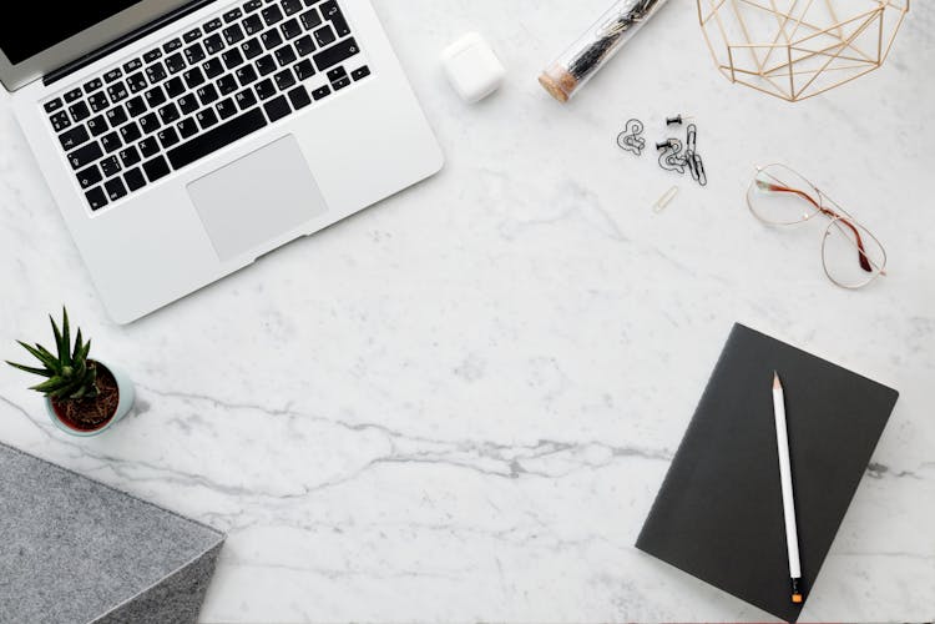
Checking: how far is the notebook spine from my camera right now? 112.5 centimeters
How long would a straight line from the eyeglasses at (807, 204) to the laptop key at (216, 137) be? 51.0 centimeters
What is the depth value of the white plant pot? 111.6 centimeters
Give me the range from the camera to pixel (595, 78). 113.5 centimeters
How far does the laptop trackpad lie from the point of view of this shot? 111.7 centimeters
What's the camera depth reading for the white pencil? 110.9 centimeters
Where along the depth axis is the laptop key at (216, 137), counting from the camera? 110.9 centimeters
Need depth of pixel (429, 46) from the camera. 114.2 centimeters
